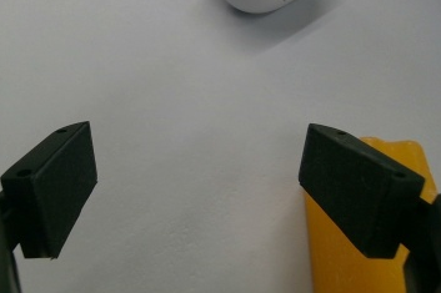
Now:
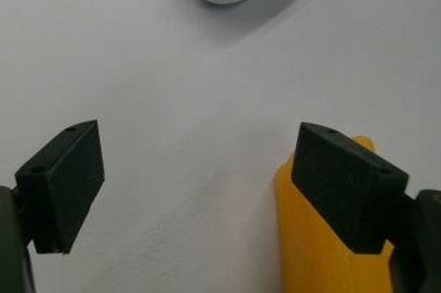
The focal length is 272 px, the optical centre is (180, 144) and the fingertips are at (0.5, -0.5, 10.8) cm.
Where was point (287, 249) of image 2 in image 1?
[322, 253]
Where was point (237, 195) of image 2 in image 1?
[266, 198]
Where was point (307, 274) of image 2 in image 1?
[353, 277]
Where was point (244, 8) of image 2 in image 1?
[273, 18]
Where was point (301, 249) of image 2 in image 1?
[341, 253]
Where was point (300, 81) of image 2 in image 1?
[326, 91]
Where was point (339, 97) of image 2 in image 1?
[364, 109]
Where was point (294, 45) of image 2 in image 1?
[321, 56]
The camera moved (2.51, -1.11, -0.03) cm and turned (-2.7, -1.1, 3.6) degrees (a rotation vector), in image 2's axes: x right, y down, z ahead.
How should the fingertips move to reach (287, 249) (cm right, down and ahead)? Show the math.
In image 1: (322, 253)
Lens distortion: small
Corrected for the turn = (322, 253) rotated by (2.7, 1.1, -3.6) degrees = (332, 230)
Parallax in x = 332 - 287 = 45 px
Pixels from centre = 332 - 180 = 152 px
Depth = (focal length · move right - pixels from centre · move ahead) / parallax = (272 · 2.51 - 152 · (-0.03)) / 45 = (682.72 - (-4.56)) / 45 = 687.28 / 45 = 15.3 cm
Right of the camera = (x - centre x) · depth / focal length = (287 - 180) · 15.3 / 272 = 6.0 cm
Down from the camera = (y - centre y) · depth / focal length = (249 - 144) · 15.3 / 272 = 5.9 cm
Offset = (right, down, depth) - fingertips = (6.0, 5.9, 15.3) - (0.5, -0.5, 10.8) = (5.5, 6.4, 4.5) cm
Would the fingertips close on that exact spot? no
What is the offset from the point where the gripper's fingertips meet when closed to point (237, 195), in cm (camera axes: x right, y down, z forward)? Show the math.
In image 1: (266, 198)
Lens distortion: small
Corrected for the turn = (266, 198) rotated by (2.7, 1.1, -3.6) degrees = (274, 179)
Parallax in x = 274 - 237 = 37 px
Pixels from centre = 274 - 180 = 94 px
Depth = (focal length · move right - pixels from centre · move ahead) / parallax = (272 · 2.51 - 94 · (-0.03)) / 37 = (682.72 - (-2.82)) / 37 = 685.54 / 37 = 18.5 cm
Right of the camera = (x - centre x) · depth / focal length = (237 - 180) · 18.5 / 272 = 3.9 cm
Down from the camera = (y - centre y) · depth / focal length = (195 - 144) · 18.5 / 272 = 3.5 cm
Offset = (right, down, depth) - fingertips = (3.9, 3.5, 18.5) - (0.5, -0.5, 10.8) = (3.4, 4.0, 7.7) cm
Would the fingertips close on that exact spot? no
